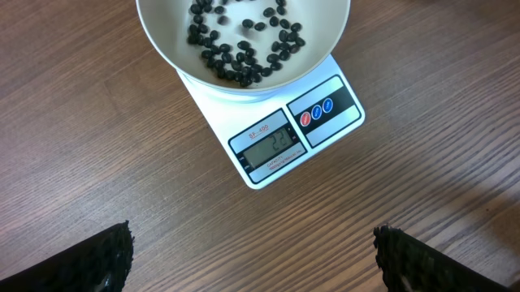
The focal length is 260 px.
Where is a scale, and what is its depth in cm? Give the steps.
Location: (273, 130)
Opposite edges: (215, 133), (334, 61)
Size in the image = √((334 - 215)² + (133 - 61)²) = 139 px
True size ≈ 14.9 cm
Depth = focal length · true size / size in the image = 260 · 14.9 / 139 = 27.9 cm
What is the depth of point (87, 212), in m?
0.28
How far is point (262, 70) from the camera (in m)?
0.26
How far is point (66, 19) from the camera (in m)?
0.30
